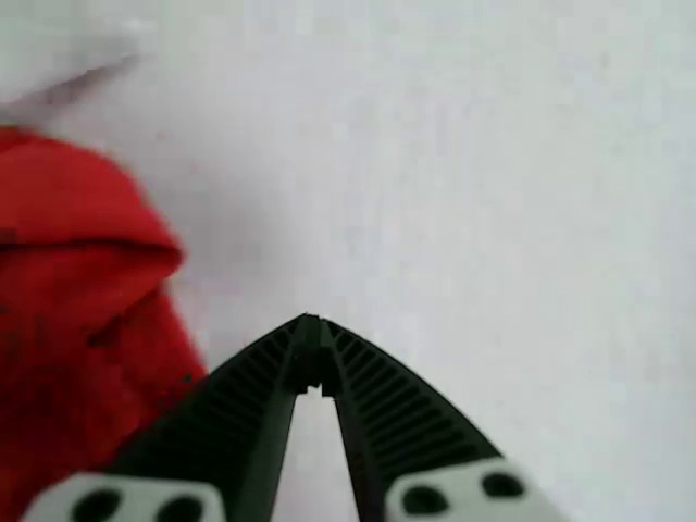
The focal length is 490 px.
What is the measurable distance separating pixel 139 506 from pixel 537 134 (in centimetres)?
13.4

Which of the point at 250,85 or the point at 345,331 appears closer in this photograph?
the point at 345,331

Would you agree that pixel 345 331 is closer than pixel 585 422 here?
Yes

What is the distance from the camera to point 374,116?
14.9 cm

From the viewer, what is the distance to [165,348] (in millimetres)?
159

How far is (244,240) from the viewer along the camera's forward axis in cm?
16.1

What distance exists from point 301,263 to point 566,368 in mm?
89

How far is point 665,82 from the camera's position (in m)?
0.14

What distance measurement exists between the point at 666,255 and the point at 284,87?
0.408 ft

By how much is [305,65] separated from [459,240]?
2.80 inches

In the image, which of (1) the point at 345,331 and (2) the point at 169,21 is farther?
(2) the point at 169,21

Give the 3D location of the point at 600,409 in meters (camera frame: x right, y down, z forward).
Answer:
(0.079, 0.047, 0.154)

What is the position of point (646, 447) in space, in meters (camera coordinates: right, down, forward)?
(0.093, 0.059, 0.154)

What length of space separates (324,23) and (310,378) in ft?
0.34

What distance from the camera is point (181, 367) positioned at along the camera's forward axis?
159 millimetres

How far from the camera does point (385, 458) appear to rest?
0.276 feet

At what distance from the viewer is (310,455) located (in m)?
0.17

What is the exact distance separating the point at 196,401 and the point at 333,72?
102mm

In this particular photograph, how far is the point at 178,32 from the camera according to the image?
0.503 feet

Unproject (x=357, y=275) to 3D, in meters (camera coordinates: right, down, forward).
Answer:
(0.003, 0.005, 0.158)

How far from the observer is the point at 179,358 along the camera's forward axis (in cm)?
15.9
